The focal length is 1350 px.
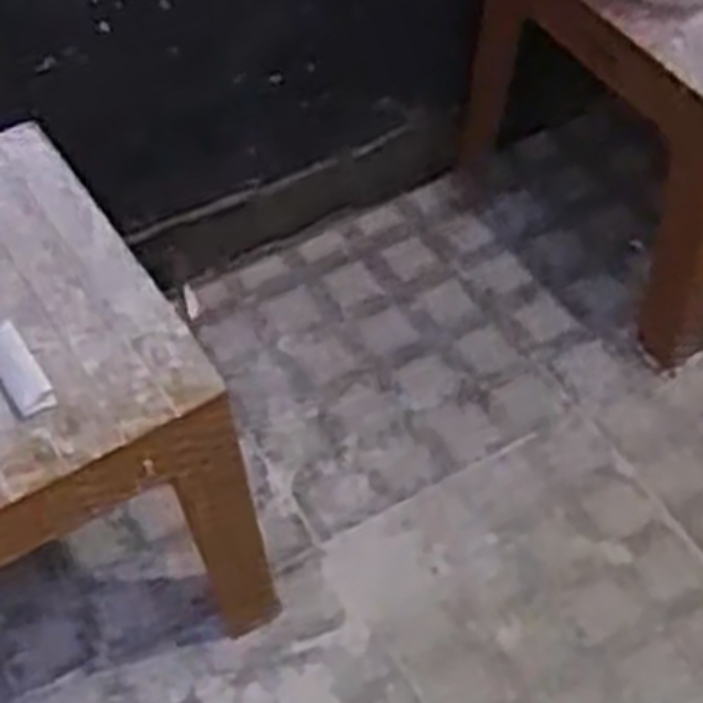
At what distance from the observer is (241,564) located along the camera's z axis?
1512 millimetres

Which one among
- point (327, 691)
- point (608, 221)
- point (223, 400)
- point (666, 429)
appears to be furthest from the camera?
point (608, 221)

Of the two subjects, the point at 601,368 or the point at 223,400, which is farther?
the point at 601,368

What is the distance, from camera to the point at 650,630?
1608 millimetres

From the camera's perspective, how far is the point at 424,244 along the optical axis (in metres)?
1.917

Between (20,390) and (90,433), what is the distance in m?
0.081

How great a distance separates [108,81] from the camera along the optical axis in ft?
5.088

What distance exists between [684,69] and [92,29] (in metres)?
0.667

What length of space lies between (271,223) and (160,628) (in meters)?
0.591

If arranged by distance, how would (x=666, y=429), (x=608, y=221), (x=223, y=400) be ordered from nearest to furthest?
(x=223, y=400), (x=666, y=429), (x=608, y=221)

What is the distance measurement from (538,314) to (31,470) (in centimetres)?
86.5

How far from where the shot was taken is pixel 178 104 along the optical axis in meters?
1.621

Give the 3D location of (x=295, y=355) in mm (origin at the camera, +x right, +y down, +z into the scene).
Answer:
(-77, 6, 1830)

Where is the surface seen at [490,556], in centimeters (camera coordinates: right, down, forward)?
(17.1, 25.2, 166.5)

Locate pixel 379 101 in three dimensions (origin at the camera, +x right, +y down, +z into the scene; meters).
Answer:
(0.038, -0.339, 1.813)

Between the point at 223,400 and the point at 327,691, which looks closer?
the point at 223,400

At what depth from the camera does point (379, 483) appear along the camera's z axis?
171.1cm

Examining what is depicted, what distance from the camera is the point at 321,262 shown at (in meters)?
1.910

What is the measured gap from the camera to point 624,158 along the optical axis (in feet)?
6.415

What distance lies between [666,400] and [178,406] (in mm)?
769

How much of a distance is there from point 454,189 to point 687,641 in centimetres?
77.0

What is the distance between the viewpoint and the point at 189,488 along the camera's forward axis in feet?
4.464

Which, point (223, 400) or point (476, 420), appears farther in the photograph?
point (476, 420)
